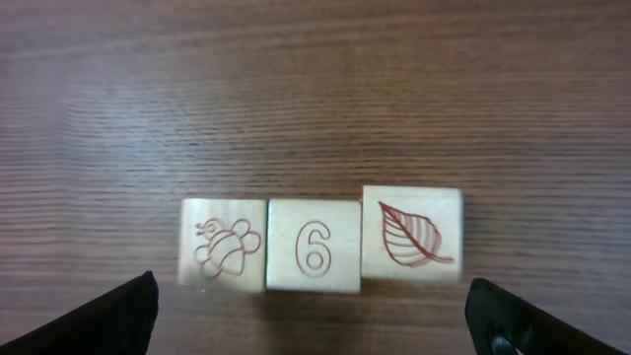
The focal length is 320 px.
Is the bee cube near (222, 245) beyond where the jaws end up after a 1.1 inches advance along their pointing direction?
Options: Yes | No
No
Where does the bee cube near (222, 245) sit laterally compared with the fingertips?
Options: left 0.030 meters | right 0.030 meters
left 0.030 meters
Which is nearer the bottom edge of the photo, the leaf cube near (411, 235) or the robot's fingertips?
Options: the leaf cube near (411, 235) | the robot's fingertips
the robot's fingertips
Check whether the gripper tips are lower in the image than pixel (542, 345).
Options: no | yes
no
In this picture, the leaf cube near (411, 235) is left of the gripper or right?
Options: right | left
right
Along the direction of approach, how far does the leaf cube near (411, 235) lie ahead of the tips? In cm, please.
1.1 centimeters.
